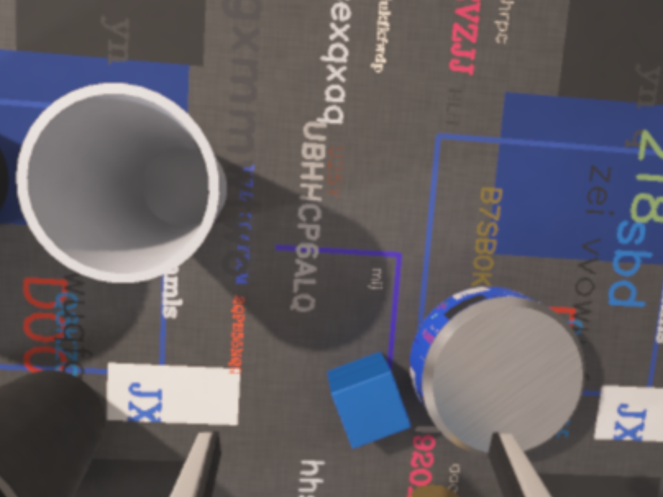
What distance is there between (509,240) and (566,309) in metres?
0.053

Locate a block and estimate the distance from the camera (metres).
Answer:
(368,399), 0.248 metres

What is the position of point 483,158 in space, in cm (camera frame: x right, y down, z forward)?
(8.2, -4.9, 27.1)

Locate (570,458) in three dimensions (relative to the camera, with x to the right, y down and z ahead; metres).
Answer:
(0.142, 0.125, 0.296)

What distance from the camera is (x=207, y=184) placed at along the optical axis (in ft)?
0.843

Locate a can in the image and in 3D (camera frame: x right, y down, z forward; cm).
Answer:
(498, 368), at (8.3, 6.0, 24.8)

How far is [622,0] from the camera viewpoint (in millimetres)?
267

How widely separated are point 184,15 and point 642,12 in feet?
0.790

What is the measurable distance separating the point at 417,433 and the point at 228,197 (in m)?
0.172

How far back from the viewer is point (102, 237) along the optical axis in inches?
7.64

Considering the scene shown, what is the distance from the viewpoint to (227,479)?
0.281m

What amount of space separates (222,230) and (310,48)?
4.16 inches

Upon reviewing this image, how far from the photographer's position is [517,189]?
27.5cm

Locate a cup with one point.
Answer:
(118, 182)

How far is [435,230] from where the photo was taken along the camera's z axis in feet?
0.898

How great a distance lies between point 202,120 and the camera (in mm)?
257

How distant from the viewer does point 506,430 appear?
9.95 inches
